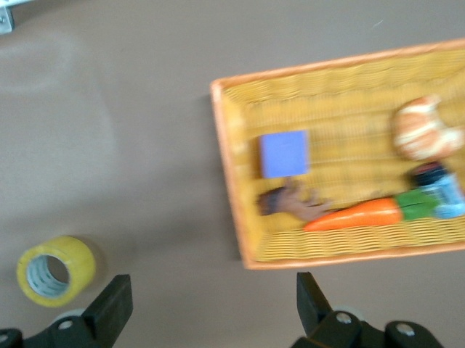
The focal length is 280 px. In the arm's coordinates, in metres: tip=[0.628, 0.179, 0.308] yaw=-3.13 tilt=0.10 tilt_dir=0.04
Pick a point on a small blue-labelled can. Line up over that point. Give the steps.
Small blue-labelled can: at (440, 190)
Spot straight below the gripper: (242, 195)
Offset right in the picture ≈ 0.286 m
Offset up in the picture ≈ 0.004 m
Picture right, in the arm's axes = (cos(yaw), sin(yaw)) = (cos(-3.13), sin(-3.13)) = (-1.000, -0.012)
Picture up, in the arm's axes = (-sin(yaw), cos(yaw)) = (0.012, -1.000)
Move = offset right × picture right + offset up × picture up = 0.286 × (-1.000, -0.012) + 0.004 × (0.012, -1.000) = (-0.286, -0.007) m
New position = tip + move = (0.628, 0.179) + (-0.286, -0.007) = (0.342, 0.172) m
Distance to move = √((-0.286)² + (-0.007)²) = 0.286 m
Already lined up (within 0.02 m)? 0.286 ≥ 0.02, so no
